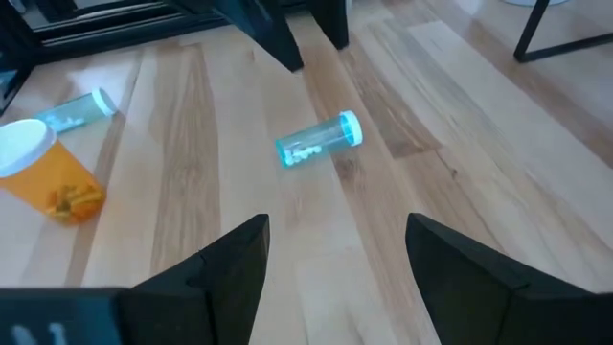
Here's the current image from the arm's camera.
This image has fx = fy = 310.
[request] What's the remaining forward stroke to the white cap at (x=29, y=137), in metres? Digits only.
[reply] 0.088
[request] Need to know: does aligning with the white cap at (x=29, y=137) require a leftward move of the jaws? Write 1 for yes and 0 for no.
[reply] 1
